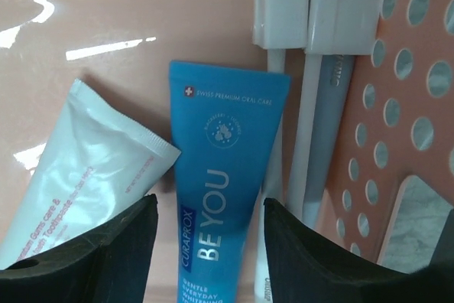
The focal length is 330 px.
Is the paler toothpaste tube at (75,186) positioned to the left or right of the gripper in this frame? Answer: left
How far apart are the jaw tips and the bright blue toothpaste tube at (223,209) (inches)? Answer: about 0.6in
